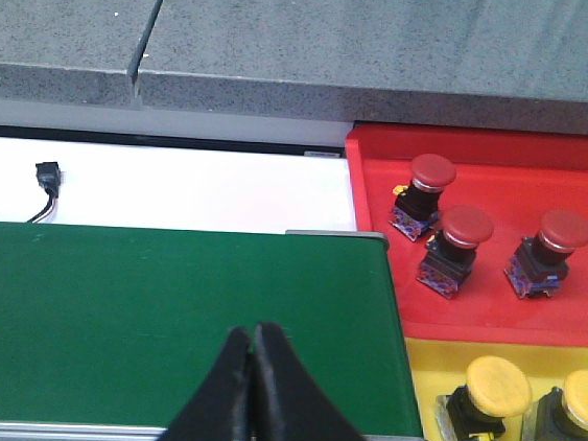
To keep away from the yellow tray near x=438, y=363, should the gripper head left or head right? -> left
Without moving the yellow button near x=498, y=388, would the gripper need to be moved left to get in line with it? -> No
